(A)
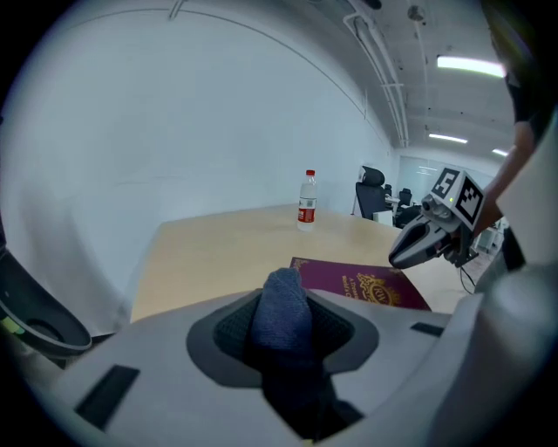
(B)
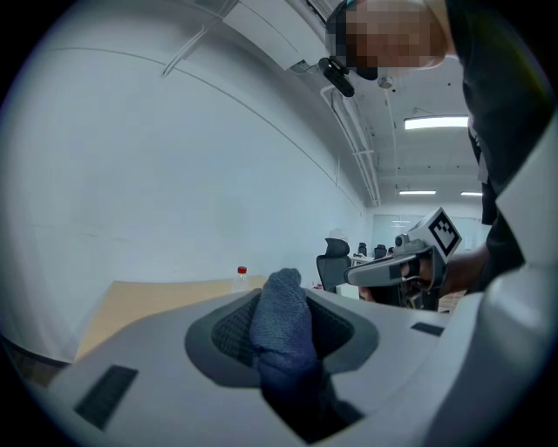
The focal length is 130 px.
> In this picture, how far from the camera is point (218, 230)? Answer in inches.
34.0 inches
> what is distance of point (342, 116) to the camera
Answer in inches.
54.7 inches
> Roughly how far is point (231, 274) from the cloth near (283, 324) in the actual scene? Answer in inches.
38.8 inches
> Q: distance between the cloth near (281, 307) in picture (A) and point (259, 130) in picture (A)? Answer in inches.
38.9 inches
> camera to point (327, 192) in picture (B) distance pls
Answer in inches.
79.8 inches
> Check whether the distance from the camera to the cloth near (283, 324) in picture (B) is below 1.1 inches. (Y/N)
N
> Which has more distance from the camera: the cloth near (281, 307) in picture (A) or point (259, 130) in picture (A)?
Point (259, 130) in picture (A)
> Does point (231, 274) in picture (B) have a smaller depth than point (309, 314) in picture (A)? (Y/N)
N
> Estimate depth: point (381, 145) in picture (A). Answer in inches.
89.2 inches
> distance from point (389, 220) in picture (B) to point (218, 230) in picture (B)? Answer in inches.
205.1 inches
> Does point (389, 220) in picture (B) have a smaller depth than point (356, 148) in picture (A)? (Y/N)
N
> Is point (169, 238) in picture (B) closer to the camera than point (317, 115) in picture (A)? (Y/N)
Y
